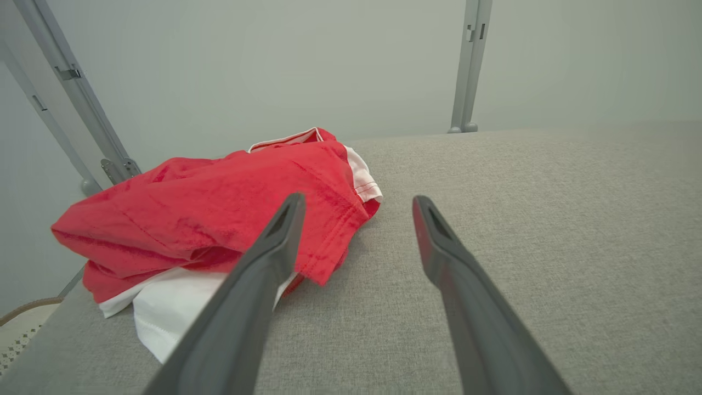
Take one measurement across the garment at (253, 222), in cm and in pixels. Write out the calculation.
True size ≈ 23.8 cm
Endpoints: (85, 257), (381, 196)
Size in pixels = √((381 - 85)² + (257 - 196)²) = 302 px
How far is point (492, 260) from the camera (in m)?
0.225
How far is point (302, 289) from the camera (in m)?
0.220
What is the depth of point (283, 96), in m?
0.688
